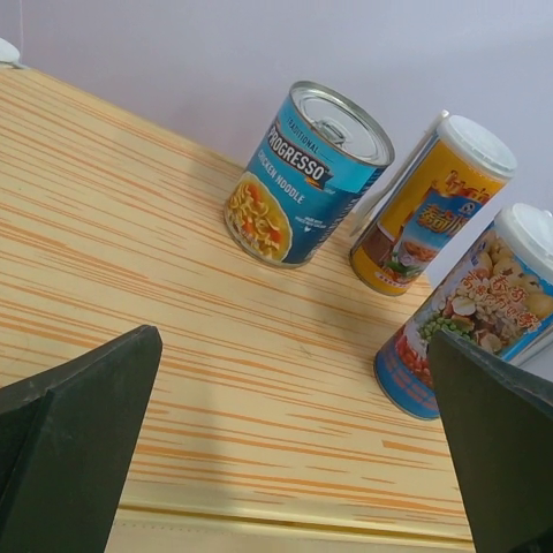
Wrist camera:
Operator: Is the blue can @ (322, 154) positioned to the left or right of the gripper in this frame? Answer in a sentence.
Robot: To grasp the blue can @ (322, 154), the jaws have to slide right.
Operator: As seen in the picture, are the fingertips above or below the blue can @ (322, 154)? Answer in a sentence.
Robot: In the picture, the fingertips are below the blue can @ (322, 154).
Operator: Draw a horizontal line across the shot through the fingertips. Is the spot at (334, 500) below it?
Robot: Yes.
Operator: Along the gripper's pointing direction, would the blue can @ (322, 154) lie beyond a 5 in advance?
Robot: Yes
